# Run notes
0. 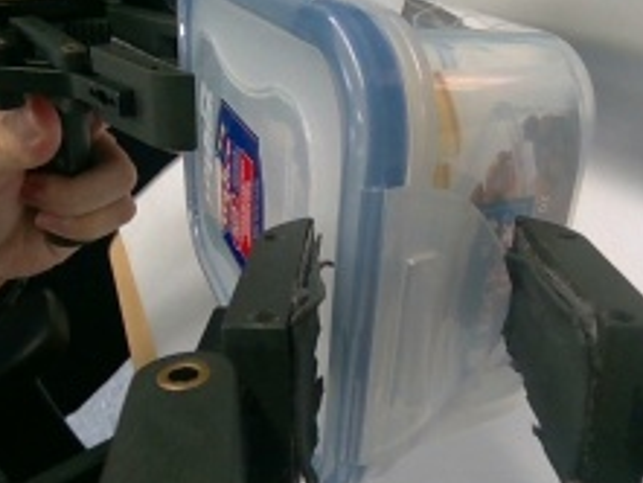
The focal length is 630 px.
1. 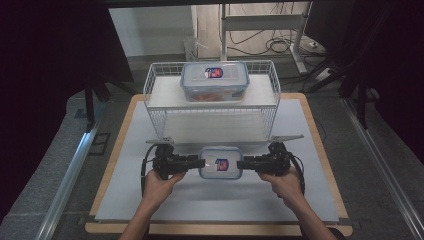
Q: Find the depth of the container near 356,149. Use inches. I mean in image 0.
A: Its depth is about 3.4in.
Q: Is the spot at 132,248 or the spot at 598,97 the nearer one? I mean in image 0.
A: It looks like the spot at 598,97 is nearer.
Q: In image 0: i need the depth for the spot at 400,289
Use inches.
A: I'd estimate 3.6in.
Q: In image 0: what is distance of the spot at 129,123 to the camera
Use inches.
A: Depth: 7.8in.
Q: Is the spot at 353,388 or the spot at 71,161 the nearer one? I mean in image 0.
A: Closer: the spot at 353,388
